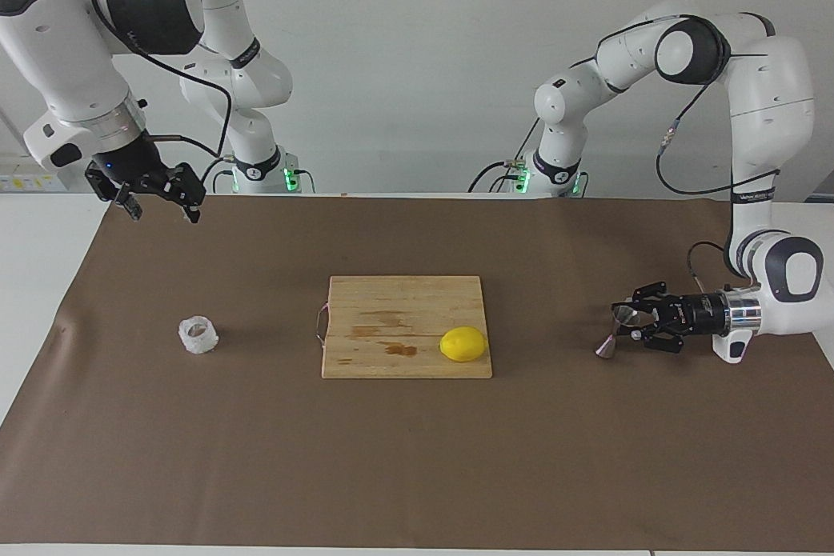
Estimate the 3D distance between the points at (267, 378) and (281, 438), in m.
0.122
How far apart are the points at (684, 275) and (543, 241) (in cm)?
32.2
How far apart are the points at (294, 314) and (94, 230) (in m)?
0.553
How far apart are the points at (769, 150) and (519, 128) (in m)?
1.119
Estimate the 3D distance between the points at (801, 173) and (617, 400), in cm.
181.5
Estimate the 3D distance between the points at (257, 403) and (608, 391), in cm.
66.8
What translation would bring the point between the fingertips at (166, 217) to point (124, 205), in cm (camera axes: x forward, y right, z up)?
-3.3, -4.6, 1.3
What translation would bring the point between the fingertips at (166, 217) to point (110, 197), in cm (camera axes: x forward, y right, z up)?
-4.0, -6.3, 2.3
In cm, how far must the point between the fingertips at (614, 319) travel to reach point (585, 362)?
11.1
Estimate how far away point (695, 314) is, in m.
0.860
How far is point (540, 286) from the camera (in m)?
1.088
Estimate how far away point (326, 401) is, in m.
0.927
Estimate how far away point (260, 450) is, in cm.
87.1
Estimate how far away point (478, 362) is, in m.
0.954
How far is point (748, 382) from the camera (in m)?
0.965
